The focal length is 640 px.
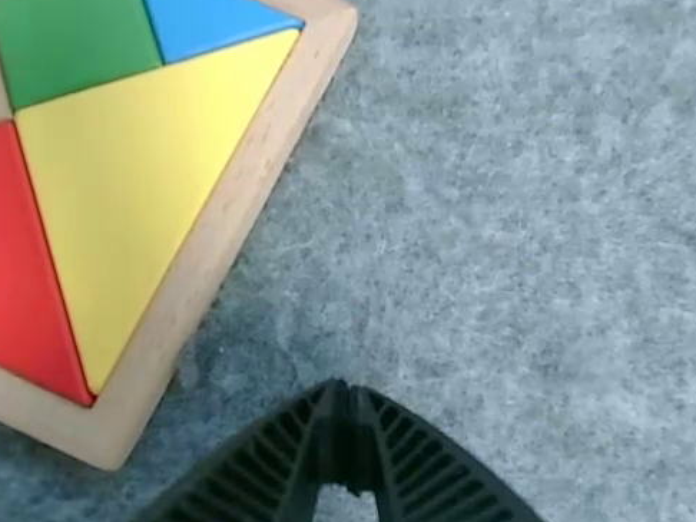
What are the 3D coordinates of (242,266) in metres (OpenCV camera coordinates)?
(-0.024, 0.001, 0.151)

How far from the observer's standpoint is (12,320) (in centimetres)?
13.9

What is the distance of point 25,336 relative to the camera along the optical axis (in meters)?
0.138

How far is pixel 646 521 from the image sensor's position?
0.133 meters

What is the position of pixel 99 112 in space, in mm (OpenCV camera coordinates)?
(-56, -33, 151)

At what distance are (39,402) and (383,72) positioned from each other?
10.8cm

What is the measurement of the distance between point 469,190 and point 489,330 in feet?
0.113

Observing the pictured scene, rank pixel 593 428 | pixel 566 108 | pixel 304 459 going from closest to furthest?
pixel 304 459, pixel 593 428, pixel 566 108

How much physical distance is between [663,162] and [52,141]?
0.143 m

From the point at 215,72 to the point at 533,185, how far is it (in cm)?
8.0

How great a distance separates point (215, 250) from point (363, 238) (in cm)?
3.4

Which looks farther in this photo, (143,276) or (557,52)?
(557,52)

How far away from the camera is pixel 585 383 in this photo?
5.58 inches

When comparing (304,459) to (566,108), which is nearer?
(304,459)

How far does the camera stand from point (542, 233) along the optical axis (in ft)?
0.497

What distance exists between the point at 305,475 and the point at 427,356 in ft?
0.163

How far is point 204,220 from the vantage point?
5.71 inches

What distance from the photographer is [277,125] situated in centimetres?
15.1

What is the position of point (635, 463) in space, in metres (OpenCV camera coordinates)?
(0.062, 0.044, 0.136)

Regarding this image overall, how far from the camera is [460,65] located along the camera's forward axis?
6.45 inches

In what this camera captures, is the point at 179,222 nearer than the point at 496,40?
Yes

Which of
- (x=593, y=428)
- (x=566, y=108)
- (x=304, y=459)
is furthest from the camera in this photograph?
(x=566, y=108)

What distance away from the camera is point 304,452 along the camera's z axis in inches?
4.06
